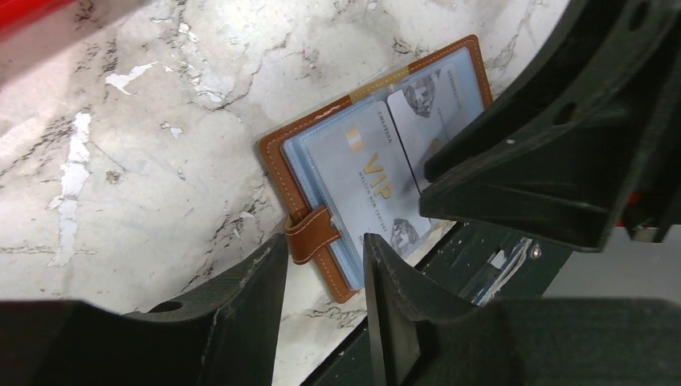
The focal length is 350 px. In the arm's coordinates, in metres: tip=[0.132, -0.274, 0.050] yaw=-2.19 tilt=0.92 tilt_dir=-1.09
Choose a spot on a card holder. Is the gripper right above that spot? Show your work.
Card holder: at (313, 233)
Where the gripper would land: (301, 231)
Offset right in the picture ≈ 0.006 m
Offset up in the picture ≈ -0.002 m
Picture right, in the arm's axes = (cos(yaw), sin(yaw)) = (cos(-2.19), sin(-2.19)) = (-0.580, -0.814)
Picture up, in the arm's axes = (-sin(yaw), cos(yaw)) = (0.814, -0.580)
Move = offset right × picture right + offset up × picture up = 0.006 × (-0.580, -0.814) + (-0.002) × (0.814, -0.580) = (-0.005, -0.004) m
Goal = tip + move = (0.132, -0.274) + (-0.005, -0.004) = (0.127, -0.278) m
Length of the move = √((-0.005)² + (-0.004)²) = 0.006 m
Lined up (within 0.02 m)? 0.006 < 0.02, so yes
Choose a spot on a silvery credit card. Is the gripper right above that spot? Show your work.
Silvery credit card: at (356, 152)
Where the gripper would land: (301, 231)
Offset right in the picture ≈ 0.032 m
Offset up in the picture ≈ 0.039 m
Picture right, in the arm's axes = (cos(yaw), sin(yaw)) = (cos(-2.19), sin(-2.19)) = (-0.580, -0.814)
Picture up, in the arm's axes = (-sin(yaw), cos(yaw)) = (0.814, -0.580)
Move = offset right × picture right + offset up × picture up = 0.032 × (-0.580, -0.814) + 0.039 × (0.814, -0.580) = (0.013, -0.049) m
Goal = tip + move = (0.132, -0.274) + (0.013, -0.049) = (0.145, -0.323) m
Length of the move = √(0.013² + (-0.049)²) = 0.051 m
Lined up (within 0.02 m)? 0.051 ≥ 0.02, so no
